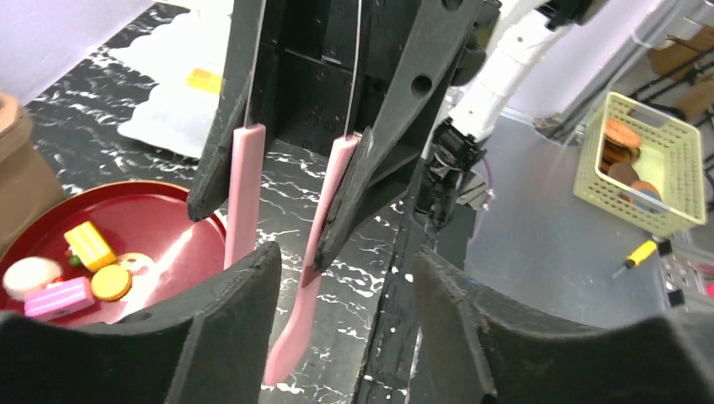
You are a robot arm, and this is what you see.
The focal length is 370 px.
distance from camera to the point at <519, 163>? 77.5 centimetres
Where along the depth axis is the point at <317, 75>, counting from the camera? 17.5 centimetres
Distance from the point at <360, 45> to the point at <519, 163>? 71.3 centimetres
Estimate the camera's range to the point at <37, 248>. 50.9 centimetres
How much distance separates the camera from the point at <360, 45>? 15.8 centimetres
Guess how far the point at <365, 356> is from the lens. 51.3 centimetres
